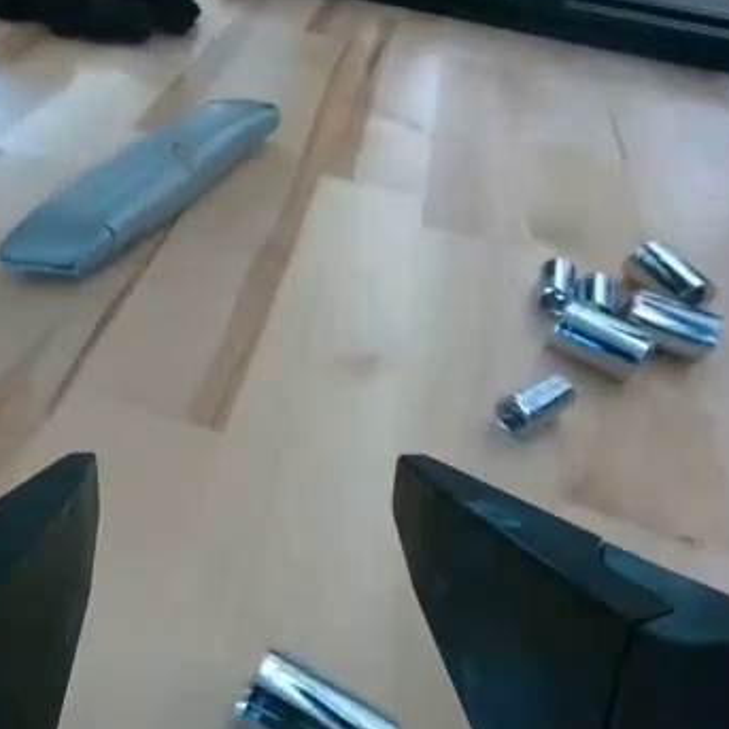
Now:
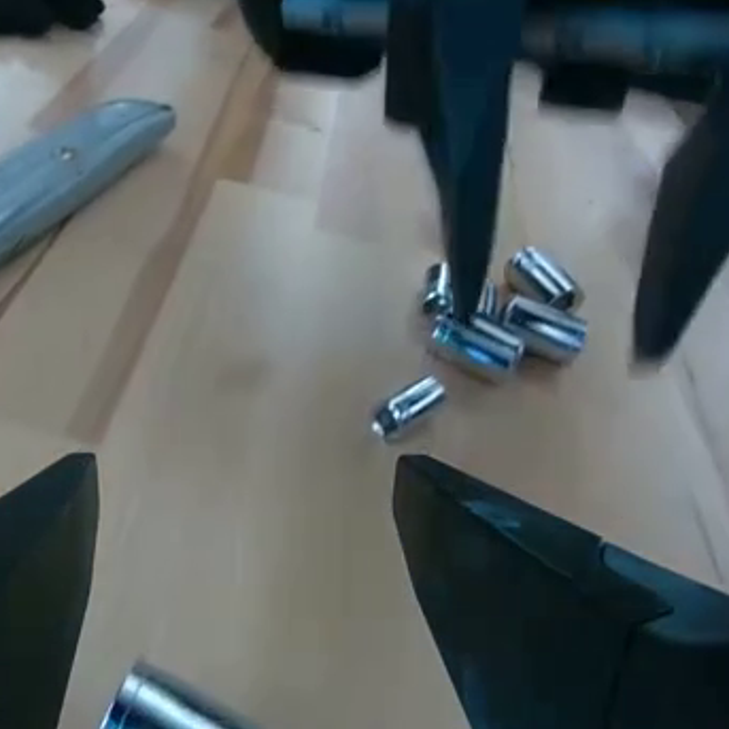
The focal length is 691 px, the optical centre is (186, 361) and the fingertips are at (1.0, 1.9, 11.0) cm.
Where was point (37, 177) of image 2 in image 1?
[150, 172]
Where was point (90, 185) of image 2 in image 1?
[200, 181]
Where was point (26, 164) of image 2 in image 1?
[138, 161]
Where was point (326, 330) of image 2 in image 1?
[440, 325]
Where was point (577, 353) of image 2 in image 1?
[711, 349]
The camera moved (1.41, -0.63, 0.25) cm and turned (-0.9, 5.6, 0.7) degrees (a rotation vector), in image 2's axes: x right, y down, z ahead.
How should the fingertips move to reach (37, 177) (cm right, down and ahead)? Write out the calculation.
Match in image 1: (150, 172)
Lens distortion: small
Without the rotation = (150, 172) rotated by (0.9, -5.6, -0.7) degrees = (79, 159)
Disparity in x = 79 − 37 = 42 px
Pixels from centre = 79 − 186 = -107 px
Depth = (focal length × move right − pixels from centre × move ahead) / disparity = (691 × 1.41 − (-107) × 0.25) / 42 = (974.31 − (-26.75)) / 42 = 1001.06 / 42 = 23.8 cm
Right of the camera = (x − centre x) × depth / focal length = (37 − 186) × 23.8 / 691 = -5.1 cm
Down from the camera = (y − centre y) × depth / focal length = (177 − 361) × 23.8 / 691 = -6.3 cm
From the fingertips = (right, down, depth) − fingertips = (-5.1, -6.3, 23.8) − (1.0, 1.9, 11.0) = (-6.1, -8.2, 12.8) cm
Between the fingers? no
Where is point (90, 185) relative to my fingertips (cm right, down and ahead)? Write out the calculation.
Match in image 1: (200, 181)
Lens distortion: small
Without the rotation = (200, 181) rotated by (0.9, -5.6, -0.7) degrees = (130, 169)
Disparity in x = 130 − 90 = 40 px
Pixels from centre = 130 − 186 = -56 px
Depth = (focal length × move right − pixels from centre × move ahead) / disparity = (691 × 1.41 − (-56) × 0.25) / 40 = (974.31 − (-14)) / 40 = 988.31 / 40 = 24.7 cm
Right of the camera = (x − centre x) × depth / focal length = (90 − 186) × 24.7 / 691 = -3.4 cm
Down from the camera = (y − centre y) × depth / focal length = (185 − 361) × 24.7 / 691 = -6.3 cm
From the fingertips = (right, down, depth) − fingertips = (-3.4, -6.3, 24.7) − (1.0, 1.9, 11.0) = (-4.4, -8.2, 13.7) cm
Between the fingers? no
